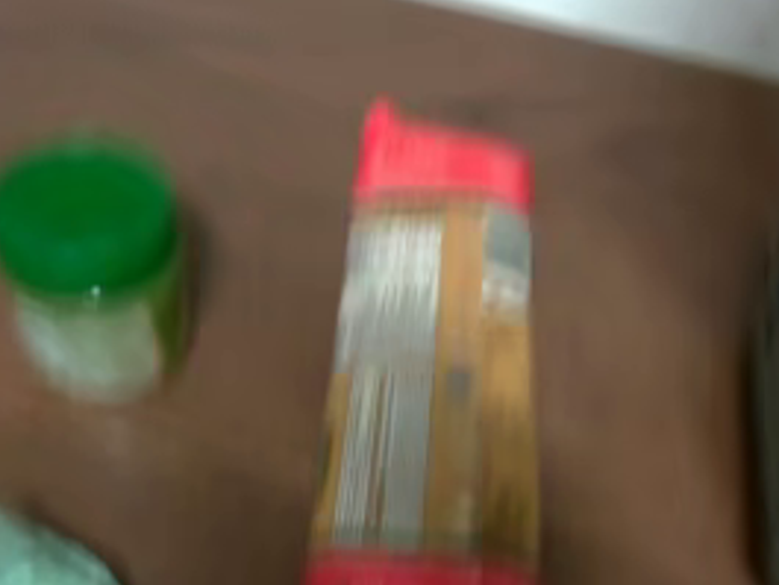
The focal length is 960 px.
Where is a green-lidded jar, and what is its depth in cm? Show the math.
Pixel: (80, 198)
Endpoints: (59, 141), (135, 394)
Size in pixels = sqrt((135 - 59)^2 + (394 - 141)^2) = 264 px
Real size ≈ 10.3 cm
Depth = focal length * real size / size in pixels = 960 * 10.3 / 264 = 37.5 cm
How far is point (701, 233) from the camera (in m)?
0.512
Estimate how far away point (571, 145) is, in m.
0.535
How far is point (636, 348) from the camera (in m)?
0.459
